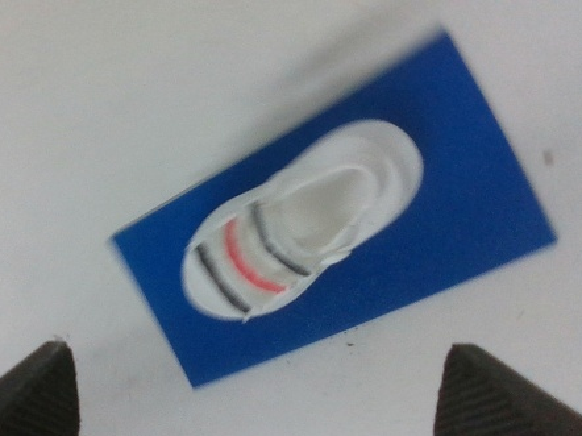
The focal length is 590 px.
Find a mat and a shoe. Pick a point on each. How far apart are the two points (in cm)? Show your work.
Mat: pixel (458, 171), depth ~ 25.5 cm
Shoe: pixel (307, 216), depth ~ 24.7 cm
Difference across the image ~ 6.8 cm
Depth difference = 25.5 - 24.7 = 0.8 cm
Distance = sqrt(difference across the image**2 + depth difference**2) = sqrt(6.8**2 + 0.8**2) = 6.8 cm
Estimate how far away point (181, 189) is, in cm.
29.9
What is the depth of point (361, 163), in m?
0.24
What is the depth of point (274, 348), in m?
0.30
